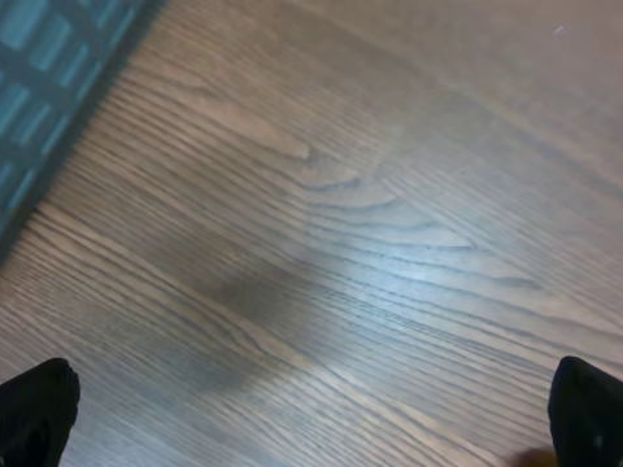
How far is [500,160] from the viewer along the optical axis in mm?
306

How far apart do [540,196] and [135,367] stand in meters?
0.309

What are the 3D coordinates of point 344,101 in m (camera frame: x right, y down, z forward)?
(0.023, -0.094, 0.302)

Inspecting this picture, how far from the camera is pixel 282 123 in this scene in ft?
0.976

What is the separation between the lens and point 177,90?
0.965ft

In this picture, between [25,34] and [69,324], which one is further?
[69,324]

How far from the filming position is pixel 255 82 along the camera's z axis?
0.978 ft

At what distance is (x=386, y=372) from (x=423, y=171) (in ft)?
0.471

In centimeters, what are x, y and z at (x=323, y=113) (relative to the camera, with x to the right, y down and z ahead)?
(0.9, -8.5, 30.0)

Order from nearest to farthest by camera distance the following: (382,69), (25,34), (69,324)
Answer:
1. (25,34)
2. (69,324)
3. (382,69)

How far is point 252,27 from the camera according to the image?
0.987 ft

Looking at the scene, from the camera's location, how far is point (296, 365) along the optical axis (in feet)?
0.943

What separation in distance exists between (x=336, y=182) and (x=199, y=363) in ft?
0.513

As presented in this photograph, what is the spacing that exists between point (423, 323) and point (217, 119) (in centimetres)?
20.3

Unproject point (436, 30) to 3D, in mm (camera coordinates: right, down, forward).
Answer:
(92, -149, 310)

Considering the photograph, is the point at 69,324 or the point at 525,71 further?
the point at 525,71

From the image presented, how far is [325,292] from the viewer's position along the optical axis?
292 mm

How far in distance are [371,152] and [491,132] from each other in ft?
0.293

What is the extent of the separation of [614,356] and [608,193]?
0.117 m

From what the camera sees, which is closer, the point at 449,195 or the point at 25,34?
the point at 25,34

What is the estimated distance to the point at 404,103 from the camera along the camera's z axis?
0.999ft

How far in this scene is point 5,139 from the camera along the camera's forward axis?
0.199m

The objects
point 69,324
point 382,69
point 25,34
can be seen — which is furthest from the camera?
point 382,69
